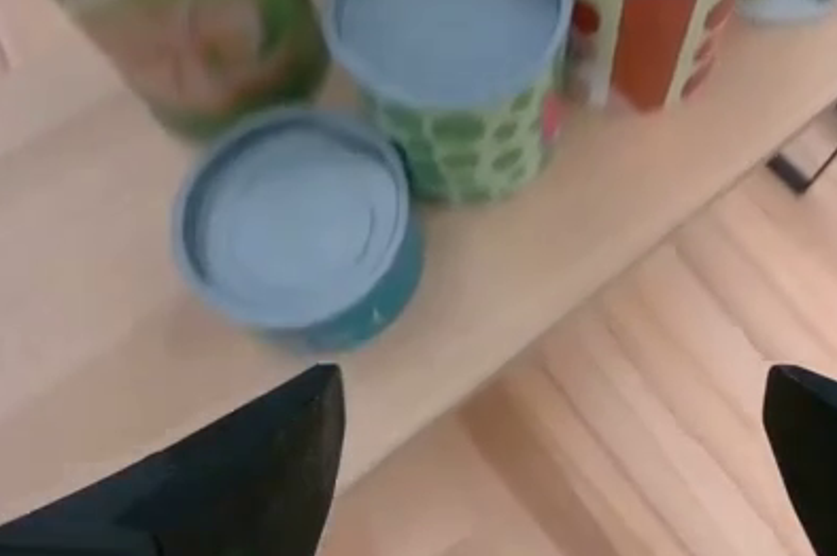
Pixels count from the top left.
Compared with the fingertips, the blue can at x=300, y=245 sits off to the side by 64 mm to the left.
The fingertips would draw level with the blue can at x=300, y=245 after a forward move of 82 mm.
